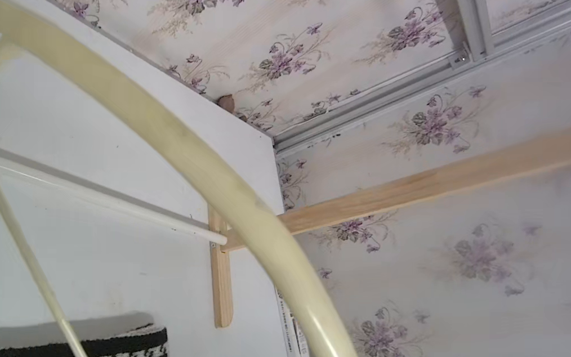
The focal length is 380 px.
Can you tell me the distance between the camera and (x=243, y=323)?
556mm

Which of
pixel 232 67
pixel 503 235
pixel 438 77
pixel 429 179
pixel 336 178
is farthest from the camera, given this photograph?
pixel 336 178

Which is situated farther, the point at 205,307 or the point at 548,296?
the point at 548,296

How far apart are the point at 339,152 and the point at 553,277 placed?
39.5cm

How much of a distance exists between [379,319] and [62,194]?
2.053ft

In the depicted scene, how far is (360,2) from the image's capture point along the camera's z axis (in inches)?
24.45

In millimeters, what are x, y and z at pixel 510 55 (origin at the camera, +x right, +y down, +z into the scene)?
(367, -194, 773)

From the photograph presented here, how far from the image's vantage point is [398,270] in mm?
775

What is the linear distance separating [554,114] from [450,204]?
0.638ft

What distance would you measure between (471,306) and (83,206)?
0.65 m

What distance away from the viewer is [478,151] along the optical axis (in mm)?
765

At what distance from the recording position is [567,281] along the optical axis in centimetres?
67.9

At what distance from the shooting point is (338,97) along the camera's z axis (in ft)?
2.74

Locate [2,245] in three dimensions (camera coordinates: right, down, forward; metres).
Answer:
(-0.242, 0.053, 0.278)

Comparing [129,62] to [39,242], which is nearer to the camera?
[39,242]

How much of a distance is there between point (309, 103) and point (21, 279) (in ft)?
2.13

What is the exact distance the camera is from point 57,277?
314 millimetres

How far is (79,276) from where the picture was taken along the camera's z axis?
1.102 ft

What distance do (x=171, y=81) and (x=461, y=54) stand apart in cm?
51.8

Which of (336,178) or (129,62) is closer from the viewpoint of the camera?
(129,62)

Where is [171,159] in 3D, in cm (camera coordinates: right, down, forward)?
(-3.0, -0.5, 9.5)

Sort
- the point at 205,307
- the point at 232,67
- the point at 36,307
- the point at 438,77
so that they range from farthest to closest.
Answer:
the point at 438,77, the point at 232,67, the point at 205,307, the point at 36,307

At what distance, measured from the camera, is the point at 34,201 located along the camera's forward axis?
12.42 inches
